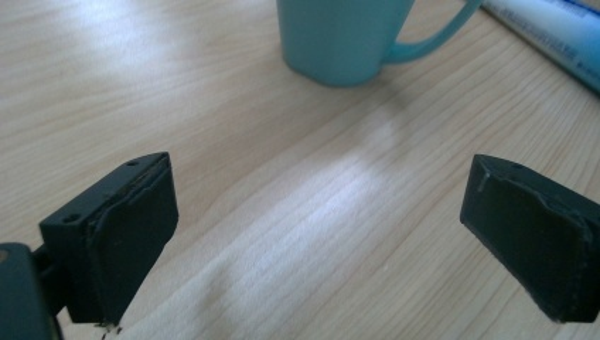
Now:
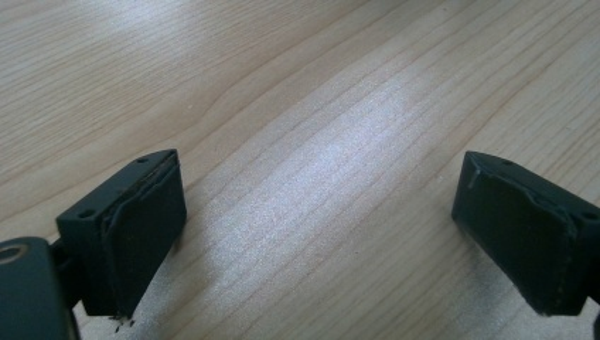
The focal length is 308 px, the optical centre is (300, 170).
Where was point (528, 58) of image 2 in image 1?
[456, 165]
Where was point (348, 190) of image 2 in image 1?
[316, 276]
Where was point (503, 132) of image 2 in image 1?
[436, 226]
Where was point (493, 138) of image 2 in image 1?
[428, 231]
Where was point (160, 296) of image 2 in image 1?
out of view
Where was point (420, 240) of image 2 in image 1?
[371, 318]
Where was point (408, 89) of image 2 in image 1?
[363, 191]
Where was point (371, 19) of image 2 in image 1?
[336, 131]
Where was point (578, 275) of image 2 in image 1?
on the gripper
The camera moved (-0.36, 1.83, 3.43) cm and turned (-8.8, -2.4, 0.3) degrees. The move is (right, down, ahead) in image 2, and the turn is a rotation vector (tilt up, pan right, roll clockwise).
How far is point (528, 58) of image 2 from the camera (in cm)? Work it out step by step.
Match in image 1: (456, 165)
Lens distortion: small
Without the rotation = (456, 165) rotated by (8.8, 2.4, -0.3) degrees = (475, 116)
Parallax in y = 116 - 58 = 58 px
Pixels from centre = 116 - 170 = -54 px
Depth = (focal length · move down - pixels from centre · move ahead) / parallax = (308 · 1.83 - (-54) · 3.43) / 58 = (563.64 - (-185.22)) / 58 = 748.86 / 58 = 12.9 cm
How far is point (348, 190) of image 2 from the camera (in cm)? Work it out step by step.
Match in image 1: (316, 276)
Lens distortion: small
Without the rotation = (316, 276) rotated by (8.8, 2.4, -0.3) degrees = (329, 225)
Parallax in y = 225 - 190 = 35 px
Pixels from centre = 225 - 170 = 55 px
Depth = (focal length · move down - pixels from centre · move ahead) / parallax = (308 · 1.83 - 55 · 3.43) / 35 = (563.64 - 188.65) / 35 = 374.99 / 35 = 10.7 cm
